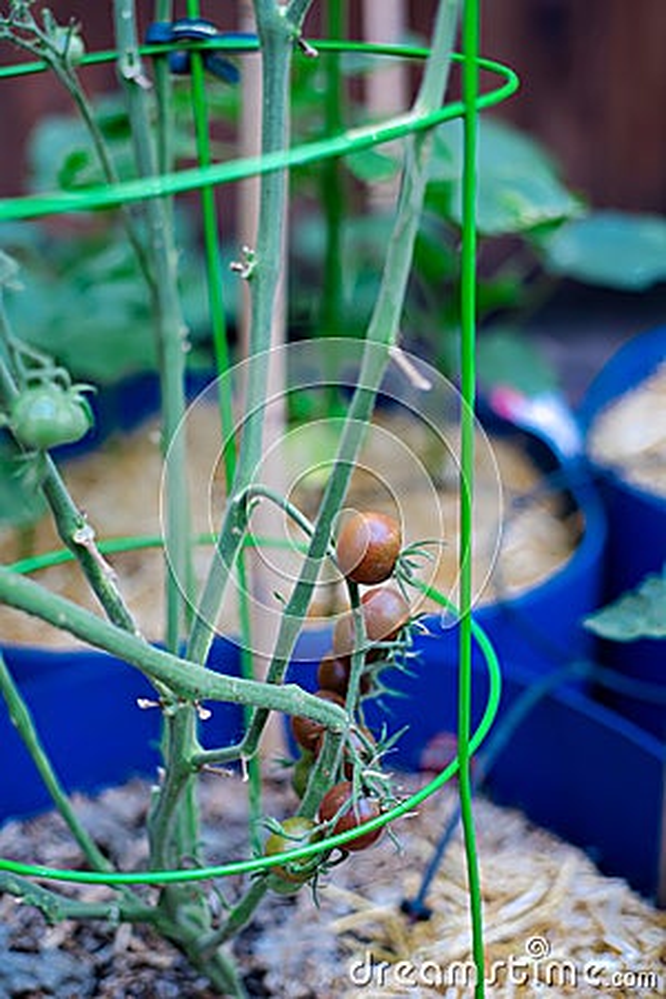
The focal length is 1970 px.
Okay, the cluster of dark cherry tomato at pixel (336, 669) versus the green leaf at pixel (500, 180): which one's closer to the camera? The cluster of dark cherry tomato
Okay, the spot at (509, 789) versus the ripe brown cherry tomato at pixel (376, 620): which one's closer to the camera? The ripe brown cherry tomato at pixel (376, 620)
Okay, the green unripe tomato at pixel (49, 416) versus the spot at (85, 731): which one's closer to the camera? The green unripe tomato at pixel (49, 416)
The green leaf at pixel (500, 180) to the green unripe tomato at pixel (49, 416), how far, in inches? 27.2 inches
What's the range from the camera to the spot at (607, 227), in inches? 57.9 inches
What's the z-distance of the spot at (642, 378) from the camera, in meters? 1.537 meters
